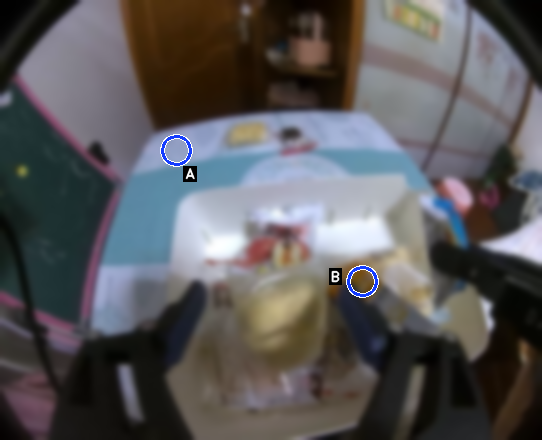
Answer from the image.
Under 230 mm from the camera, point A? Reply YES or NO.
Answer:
NO
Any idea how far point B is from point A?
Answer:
461 mm
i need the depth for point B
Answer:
184 mm
